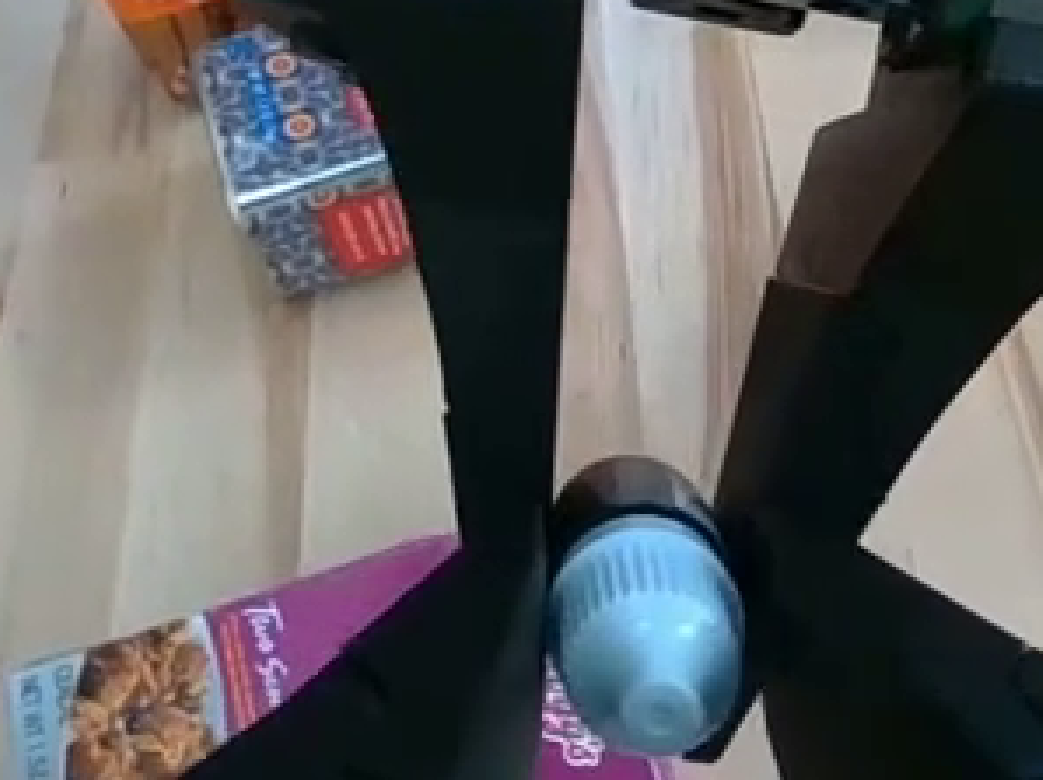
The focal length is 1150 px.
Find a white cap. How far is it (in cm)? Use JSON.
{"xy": [645, 603], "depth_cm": 9.6}
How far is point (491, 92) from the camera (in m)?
0.09
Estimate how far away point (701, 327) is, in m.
0.30
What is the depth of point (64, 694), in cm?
22.6
